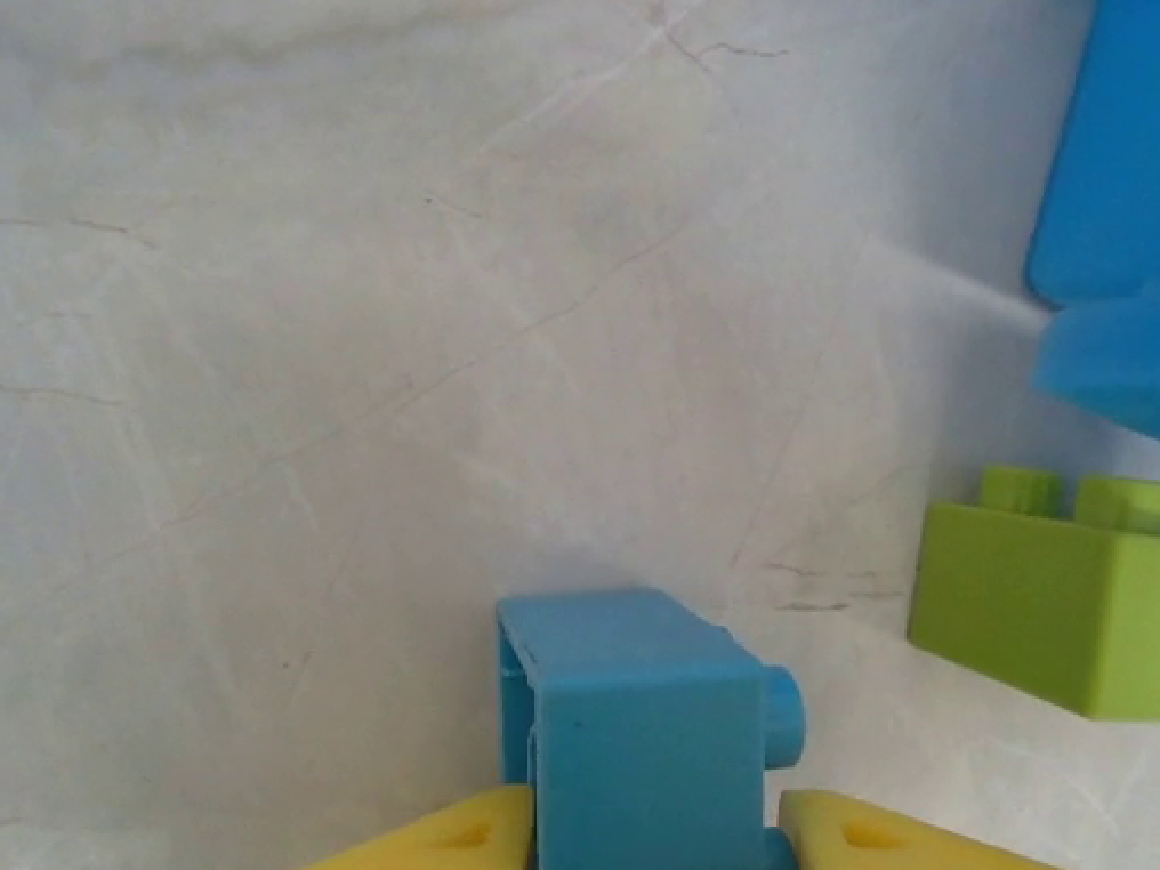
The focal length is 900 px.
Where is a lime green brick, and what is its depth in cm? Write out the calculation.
Position in the image: (1120, 613)
Endpoints: (1104, 717), (1136, 479)
Apparent span = √((1136 − 1104)² + (717 − 479)²) = 240 px
Actual span ≈ 2.5 cm
Depth = focal length × actual span / apparent span = 900 × 2.5 / 240 = 9.4 cm
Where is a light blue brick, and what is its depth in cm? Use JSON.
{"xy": [640, 715], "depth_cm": 7.2}
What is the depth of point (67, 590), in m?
0.084
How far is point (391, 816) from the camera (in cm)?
9.7
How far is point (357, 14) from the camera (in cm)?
8.8
